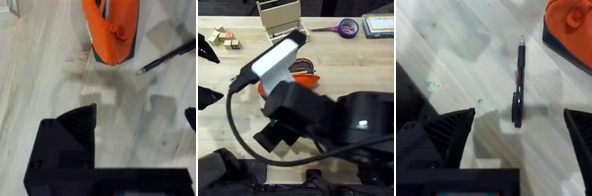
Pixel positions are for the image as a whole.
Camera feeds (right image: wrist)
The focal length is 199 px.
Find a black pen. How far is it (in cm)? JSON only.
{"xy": [518, 86], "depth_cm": 31.1}
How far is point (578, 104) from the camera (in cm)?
30.6
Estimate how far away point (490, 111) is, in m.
0.319
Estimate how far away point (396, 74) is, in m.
0.326
